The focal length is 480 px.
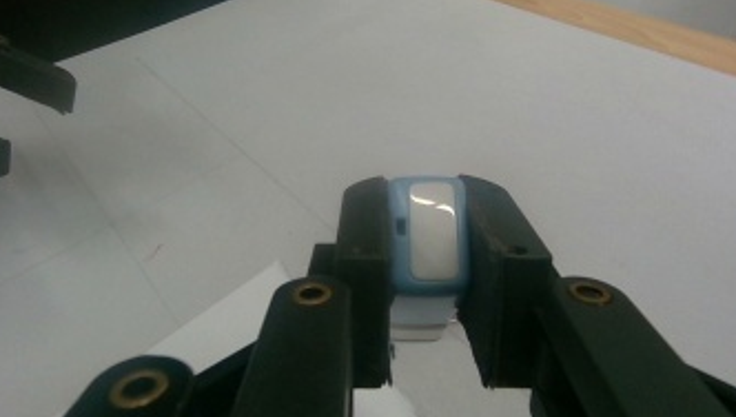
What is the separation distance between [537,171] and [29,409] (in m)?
0.281

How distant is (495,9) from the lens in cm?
44.4

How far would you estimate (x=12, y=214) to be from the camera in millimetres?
302

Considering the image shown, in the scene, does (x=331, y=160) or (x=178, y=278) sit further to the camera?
(x=331, y=160)

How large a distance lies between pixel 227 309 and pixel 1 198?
0.193 m

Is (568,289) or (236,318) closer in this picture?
(568,289)

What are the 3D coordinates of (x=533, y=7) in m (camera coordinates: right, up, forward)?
(0.167, 0.203, 0.475)

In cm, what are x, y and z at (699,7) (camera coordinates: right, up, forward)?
(102.4, 62.0, 143.3)

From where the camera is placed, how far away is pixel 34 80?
0.264 metres

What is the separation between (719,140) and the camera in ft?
0.949

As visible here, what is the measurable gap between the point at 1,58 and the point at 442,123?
0.258m

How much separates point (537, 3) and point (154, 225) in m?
0.419

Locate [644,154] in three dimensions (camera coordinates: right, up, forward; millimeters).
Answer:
(169, 33, 288)

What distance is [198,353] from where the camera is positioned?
0.224 metres

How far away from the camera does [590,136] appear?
30.4 cm

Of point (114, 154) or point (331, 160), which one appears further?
point (114, 154)

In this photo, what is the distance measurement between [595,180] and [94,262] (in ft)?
0.943

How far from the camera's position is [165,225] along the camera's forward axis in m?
0.285

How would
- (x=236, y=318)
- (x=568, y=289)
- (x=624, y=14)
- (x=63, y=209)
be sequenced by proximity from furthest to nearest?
(x=624, y=14) > (x=63, y=209) > (x=236, y=318) > (x=568, y=289)

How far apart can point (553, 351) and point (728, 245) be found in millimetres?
225

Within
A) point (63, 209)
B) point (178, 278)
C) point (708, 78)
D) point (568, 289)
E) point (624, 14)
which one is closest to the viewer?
point (568, 289)

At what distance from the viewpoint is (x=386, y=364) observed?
3.19 inches

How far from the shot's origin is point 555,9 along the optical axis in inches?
18.48
